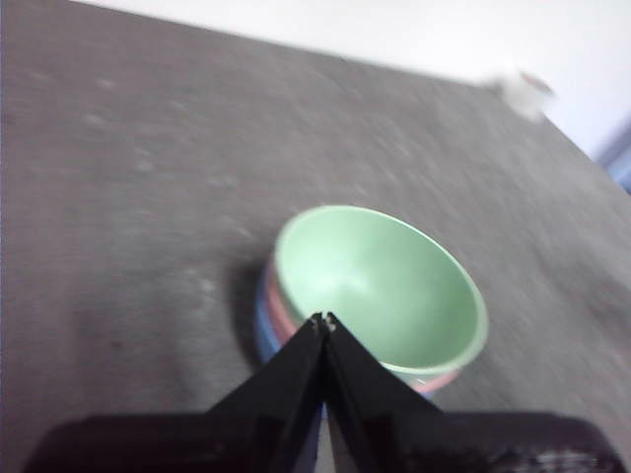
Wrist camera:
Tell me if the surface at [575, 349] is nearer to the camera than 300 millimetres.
No.
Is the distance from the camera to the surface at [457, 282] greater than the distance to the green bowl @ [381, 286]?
No.
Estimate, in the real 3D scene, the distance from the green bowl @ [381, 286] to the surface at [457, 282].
7.4 centimetres.
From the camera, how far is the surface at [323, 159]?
58.9 centimetres.
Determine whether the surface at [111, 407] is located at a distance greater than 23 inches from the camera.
No.
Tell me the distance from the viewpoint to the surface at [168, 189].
44.4 centimetres.
